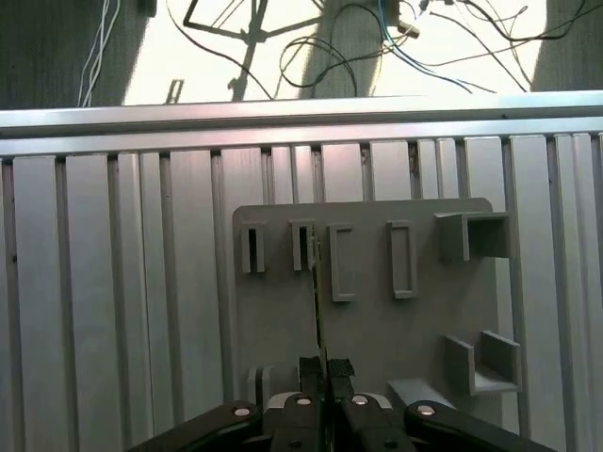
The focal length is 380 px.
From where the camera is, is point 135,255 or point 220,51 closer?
point 135,255

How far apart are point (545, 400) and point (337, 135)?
27.6cm

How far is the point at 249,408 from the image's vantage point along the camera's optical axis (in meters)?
0.104

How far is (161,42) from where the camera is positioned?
1117 mm

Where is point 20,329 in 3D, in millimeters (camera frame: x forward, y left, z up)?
(281, 213, -74)

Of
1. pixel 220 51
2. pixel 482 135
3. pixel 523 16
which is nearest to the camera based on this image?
pixel 482 135

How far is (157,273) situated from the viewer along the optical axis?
28.9 cm

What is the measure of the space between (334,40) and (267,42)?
0.688ft

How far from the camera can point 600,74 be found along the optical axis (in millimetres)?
1214

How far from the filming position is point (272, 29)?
113.7 centimetres

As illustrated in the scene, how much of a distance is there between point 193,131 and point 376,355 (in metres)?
0.226

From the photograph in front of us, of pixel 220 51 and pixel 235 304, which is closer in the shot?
pixel 235 304

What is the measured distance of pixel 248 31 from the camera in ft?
3.714

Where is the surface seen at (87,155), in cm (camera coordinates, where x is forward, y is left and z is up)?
(28.7, 16.5, 5.9)

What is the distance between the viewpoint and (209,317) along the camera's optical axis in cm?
29.0

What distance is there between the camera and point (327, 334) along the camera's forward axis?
0.287 metres

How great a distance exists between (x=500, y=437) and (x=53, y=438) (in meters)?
0.321

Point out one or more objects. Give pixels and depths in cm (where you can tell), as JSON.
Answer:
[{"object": "ribbed aluminium table", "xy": [113, 282], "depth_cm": 28.6}, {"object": "grey holder plate", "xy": [377, 330], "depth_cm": 28.9}, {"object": "ram", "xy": [318, 302]}]
